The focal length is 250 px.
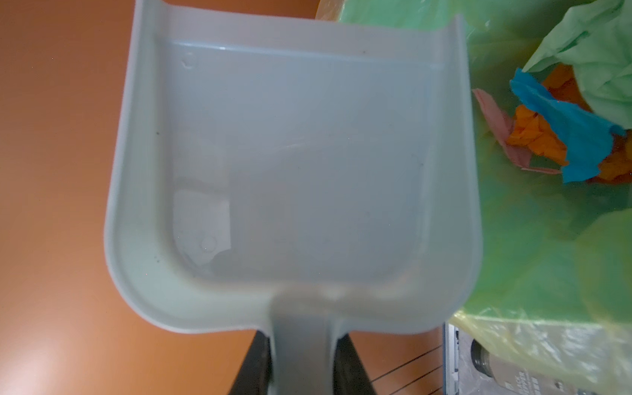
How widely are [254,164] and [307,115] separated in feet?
0.098

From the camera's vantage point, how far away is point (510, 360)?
12.4 centimetres

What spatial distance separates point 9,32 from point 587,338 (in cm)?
45.6

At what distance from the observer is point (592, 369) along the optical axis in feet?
0.303

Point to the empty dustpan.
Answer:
[292, 161]

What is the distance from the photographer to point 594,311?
0.087 m

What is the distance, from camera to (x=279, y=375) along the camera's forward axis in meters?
0.077

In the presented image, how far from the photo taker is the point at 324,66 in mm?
105

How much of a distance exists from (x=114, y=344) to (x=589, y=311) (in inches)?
15.86

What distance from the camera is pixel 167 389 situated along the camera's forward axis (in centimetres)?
31.5

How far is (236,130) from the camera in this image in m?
0.103

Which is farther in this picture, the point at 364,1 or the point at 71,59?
the point at 71,59

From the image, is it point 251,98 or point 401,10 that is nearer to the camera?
point 251,98

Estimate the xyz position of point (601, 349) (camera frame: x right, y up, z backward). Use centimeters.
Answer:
(8.9, -4.4, -8.7)

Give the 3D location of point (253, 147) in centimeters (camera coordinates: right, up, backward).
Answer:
(-2.7, 2.0, -10.4)

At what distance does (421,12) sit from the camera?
199 mm

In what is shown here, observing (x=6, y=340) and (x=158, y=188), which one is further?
(x=6, y=340)

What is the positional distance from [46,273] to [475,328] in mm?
377
